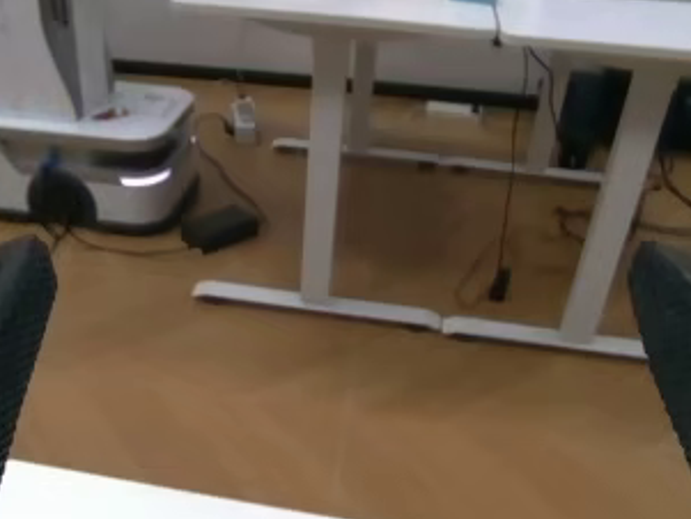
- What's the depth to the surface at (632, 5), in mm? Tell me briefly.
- The camera is separated from the surface at (632, 5) by 1559 mm.
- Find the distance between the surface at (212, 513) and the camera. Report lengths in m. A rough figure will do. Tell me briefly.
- The estimated depth of the surface at (212, 513) from the camera is 0.39 m.
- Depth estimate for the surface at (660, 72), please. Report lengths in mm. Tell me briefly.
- The distance from the camera to the surface at (660, 72) is 1414 mm.
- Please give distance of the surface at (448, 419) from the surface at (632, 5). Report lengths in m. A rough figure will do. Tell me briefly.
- The distance separating the surface at (448, 419) and the surface at (632, 5) is roughly 0.91 m.
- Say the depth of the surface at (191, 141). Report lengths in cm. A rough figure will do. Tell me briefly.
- In camera coordinates, the surface at (191, 141) has a depth of 219 cm.
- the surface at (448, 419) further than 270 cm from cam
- no
